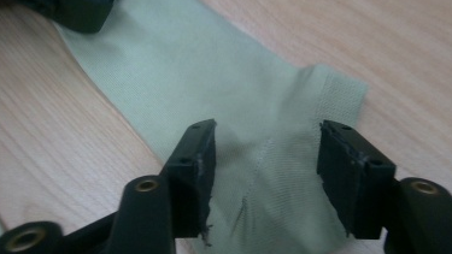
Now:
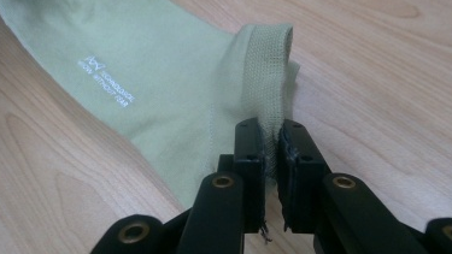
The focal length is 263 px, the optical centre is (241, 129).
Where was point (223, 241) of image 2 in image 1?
on the gripper
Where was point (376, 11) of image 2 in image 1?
[450, 26]
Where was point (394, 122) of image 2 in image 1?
out of view
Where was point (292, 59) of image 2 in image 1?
[349, 76]
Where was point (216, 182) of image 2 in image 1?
on the gripper
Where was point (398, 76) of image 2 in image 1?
out of view
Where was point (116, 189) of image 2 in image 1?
hidden
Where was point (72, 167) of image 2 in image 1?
[51, 198]
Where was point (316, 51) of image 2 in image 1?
[378, 68]
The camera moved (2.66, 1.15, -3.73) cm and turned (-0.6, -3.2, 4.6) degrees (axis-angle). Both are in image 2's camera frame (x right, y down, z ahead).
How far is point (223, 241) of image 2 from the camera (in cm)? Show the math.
Match in image 1: it moves with the camera, so can't triangulate
Depth by eye ~ 5.2 cm
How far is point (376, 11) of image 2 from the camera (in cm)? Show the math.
Match in image 1: (450, 26)
Lens distortion: small
Without the rotation = (450, 26) rotated by (0.6, 3.2, -4.6) degrees = (466, 0)
Disparity in x = 466 - 376 = 90 px
Pixels from centre = 466 - 241 = 225 px
Depth = (focal length * move right - pixels from centre * move ahead) / disparity = (263 * 2.66 - 225 * (-3.73)) / 90 = (699.58 - (-839.25)) / 90 = 1538.83 / 90 = 17.1 cm
